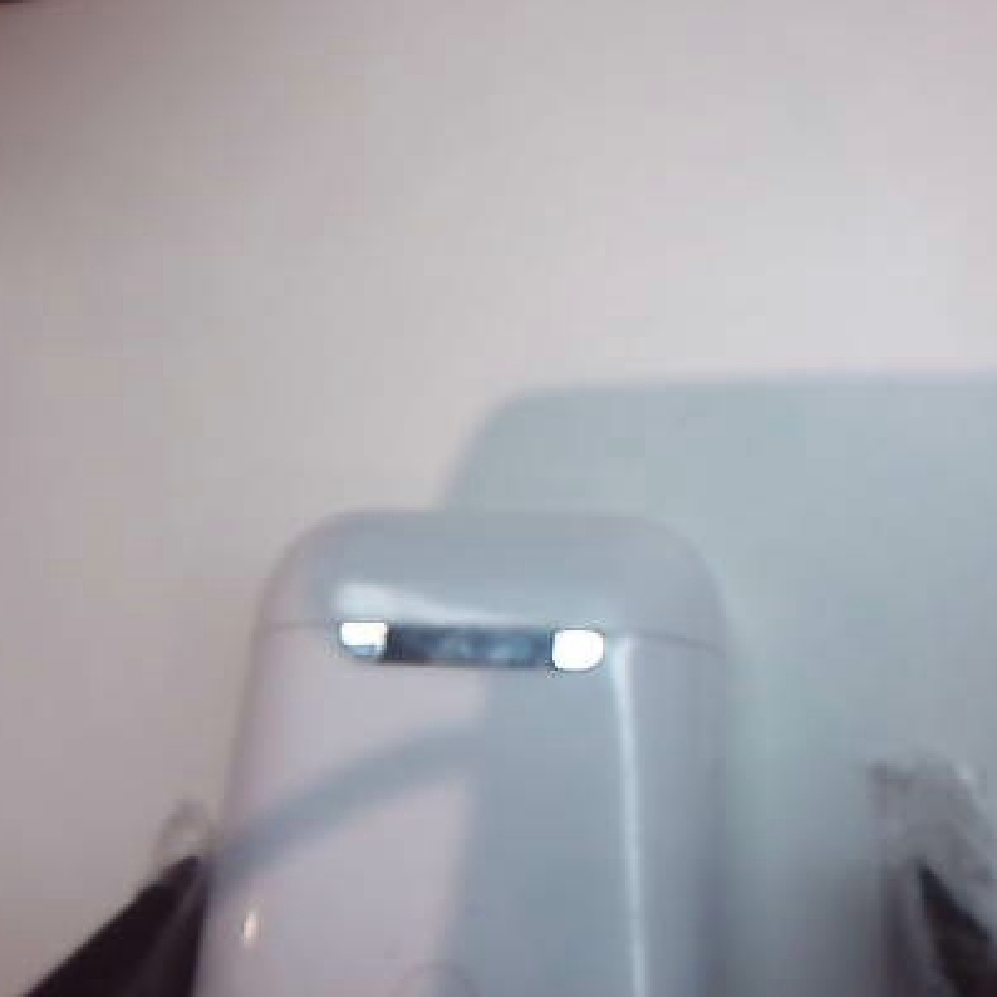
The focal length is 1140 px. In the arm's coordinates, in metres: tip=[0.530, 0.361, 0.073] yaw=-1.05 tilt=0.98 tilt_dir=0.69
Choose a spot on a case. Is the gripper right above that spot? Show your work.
Case: pixel (483, 799)
Spot straight below the gripper: (553, 877)
Error right in the image ≈ -0.005 m
Error up in the image ≈ 0.006 m
Image right, in the arm's axes = (cos(yaw), sin(yaw)) = (cos(-1.05), sin(-1.05)) = (0.498, -0.867)
Image up, in the arm's axes = (-sin(yaw), cos(yaw)) = (0.867, 0.498)
Move = error right × image right + error up × image up = -0.005 × (0.498, -0.867) + 0.006 × (0.867, 0.498) = (0.003, 0.007) m
Target = tip + move = (0.530, 0.361) + (0.003, 0.007) = (0.533, 0.368) m
Length of the move = √(0.003² + 0.007²) = 0.008 m
Lined up (within 0.02 m)? 0.008 < 0.02, so yes
